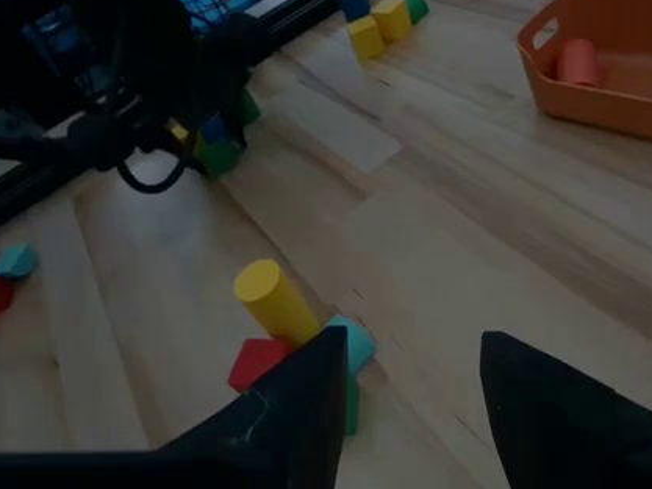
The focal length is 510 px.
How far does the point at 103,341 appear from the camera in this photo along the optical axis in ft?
1.329

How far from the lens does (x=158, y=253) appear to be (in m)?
0.455

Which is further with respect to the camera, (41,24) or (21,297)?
(41,24)

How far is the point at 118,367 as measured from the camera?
14.91 inches

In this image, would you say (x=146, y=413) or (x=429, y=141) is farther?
(x=429, y=141)

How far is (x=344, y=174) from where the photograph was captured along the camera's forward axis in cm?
43.1

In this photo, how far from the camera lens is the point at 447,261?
326mm

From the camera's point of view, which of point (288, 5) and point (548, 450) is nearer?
point (548, 450)

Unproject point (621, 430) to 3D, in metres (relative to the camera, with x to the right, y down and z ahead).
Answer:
(0.037, 0.023, 0.059)

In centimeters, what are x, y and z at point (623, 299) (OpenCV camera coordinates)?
(16.2, 3.0, 26.2)

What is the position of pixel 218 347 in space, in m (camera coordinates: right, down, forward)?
(-0.073, 0.071, 0.354)

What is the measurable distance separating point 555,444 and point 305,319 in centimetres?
24.4

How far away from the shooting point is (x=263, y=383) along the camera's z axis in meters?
0.078

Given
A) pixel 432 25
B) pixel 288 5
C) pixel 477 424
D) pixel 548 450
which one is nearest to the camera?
pixel 548 450

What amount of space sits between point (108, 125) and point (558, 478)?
17.03 inches

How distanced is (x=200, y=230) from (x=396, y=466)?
0.279 meters

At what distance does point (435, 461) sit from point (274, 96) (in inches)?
17.55

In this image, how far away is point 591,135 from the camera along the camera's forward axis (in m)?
0.351

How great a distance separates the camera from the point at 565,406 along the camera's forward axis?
6.6cm

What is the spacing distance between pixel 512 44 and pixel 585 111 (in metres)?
0.158

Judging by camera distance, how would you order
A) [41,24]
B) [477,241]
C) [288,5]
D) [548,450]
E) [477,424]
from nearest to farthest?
[548,450] < [477,424] < [477,241] < [288,5] < [41,24]

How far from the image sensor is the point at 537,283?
289 mm

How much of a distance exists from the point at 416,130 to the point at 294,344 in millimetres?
224
